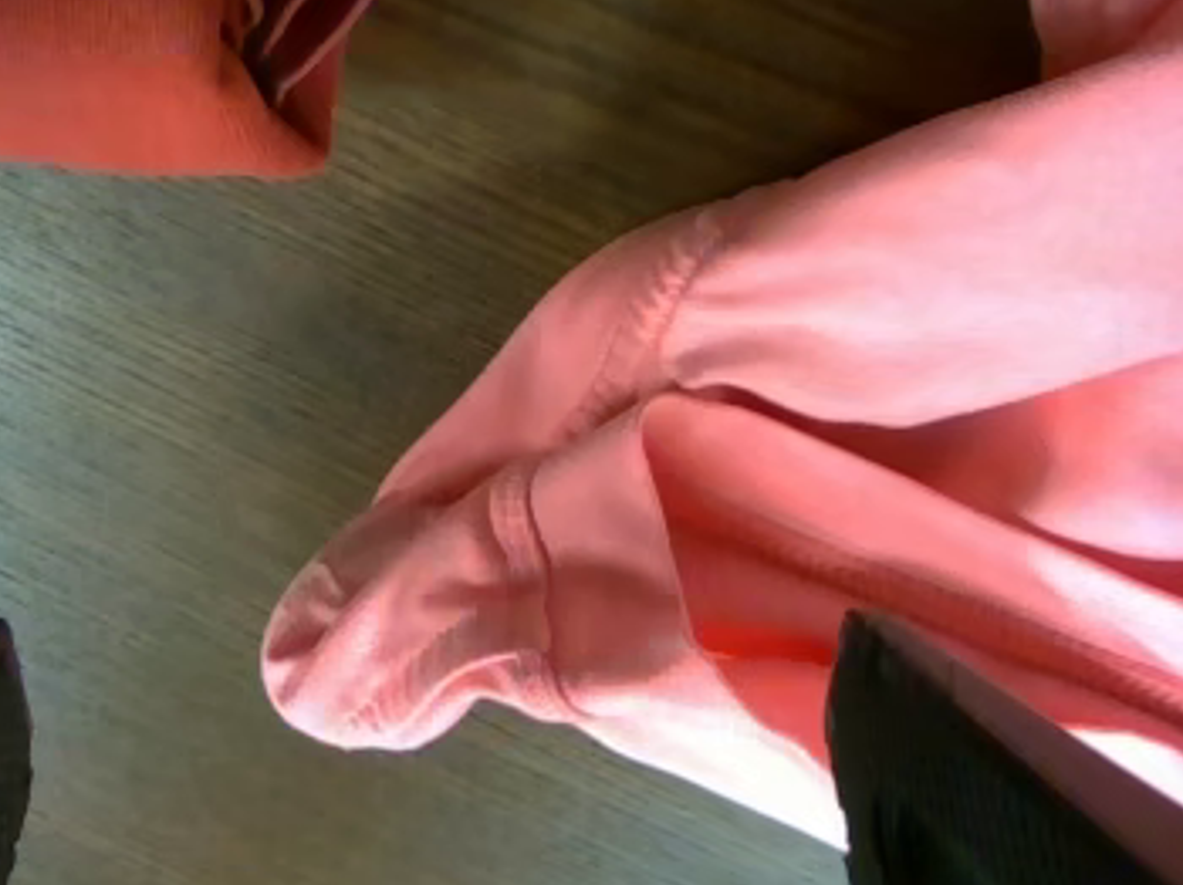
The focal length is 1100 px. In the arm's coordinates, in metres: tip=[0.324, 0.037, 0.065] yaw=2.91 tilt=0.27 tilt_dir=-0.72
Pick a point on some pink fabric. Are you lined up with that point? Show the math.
Pink fabric: pixel (1046, 386)
Spot straight below the gripper: (530, 405)
Gap right in the picture: about 0.061 m
Gap up in the picture: about 0.009 m
Picture right, in the arm's axes = (cos(yaw), sin(yaw)) = (cos(2.91), sin(2.91)) = (-0.973, 0.230)
Picture up, in the arm's axes = (-sin(yaw), cos(yaw)) = (-0.230, -0.973)
Move = gap right * picture right + gap up * picture up = 0.061 * (-0.973, 0.230) + 0.009 * (-0.230, -0.973) = (-0.061, 0.005) m
Goal = tip + move = (0.324, 0.037) + (-0.061, 0.005) = (0.263, 0.042) m
Length of the move = sqrt((-0.061)^2 + 0.005^2) = 0.061 m
Lined up (within 0.02 m)? 0.061 >= 0.02, so no
